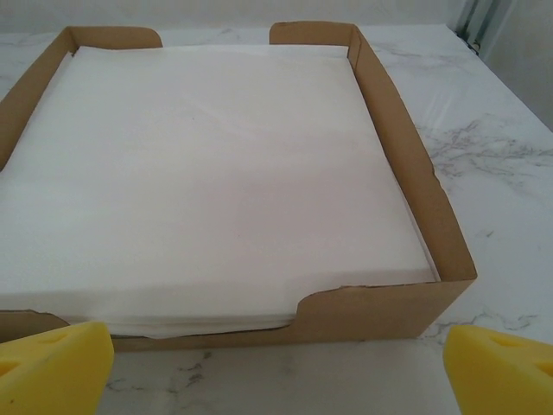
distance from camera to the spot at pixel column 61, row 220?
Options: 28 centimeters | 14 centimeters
14 centimeters
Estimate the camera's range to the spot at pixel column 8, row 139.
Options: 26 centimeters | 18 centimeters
18 centimeters
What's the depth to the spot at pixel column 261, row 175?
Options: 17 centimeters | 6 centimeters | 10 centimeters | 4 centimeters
17 centimeters
